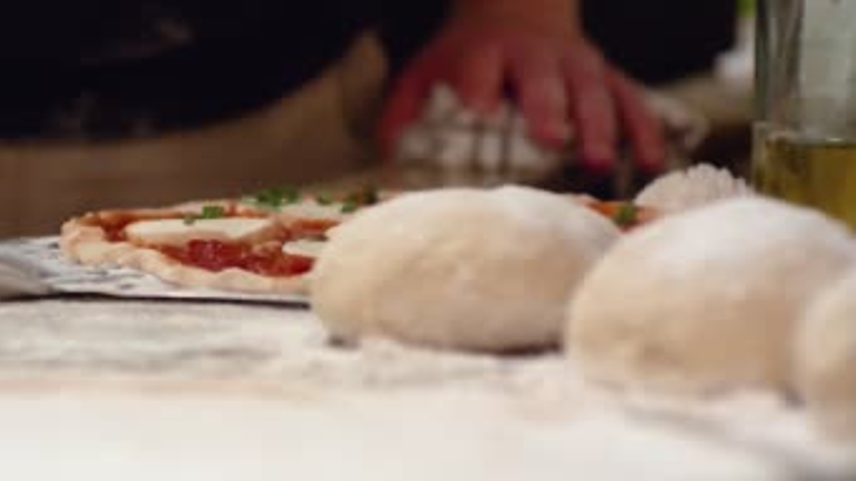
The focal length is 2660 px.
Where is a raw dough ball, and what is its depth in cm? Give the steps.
Position in the image: (459, 268)
Opposite edges: (310, 288), (618, 235)
Size in pixels = sqrt((618 - 310)^2 + (288 - 235)^2) = 313 px
Physical size: about 11.5 cm
Distance = focal length * physical size / size in pixels = 2660 * 11.5 / 313 = 97.7 cm
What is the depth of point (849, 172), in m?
1.135
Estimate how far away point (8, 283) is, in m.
1.116
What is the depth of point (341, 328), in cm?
101.0
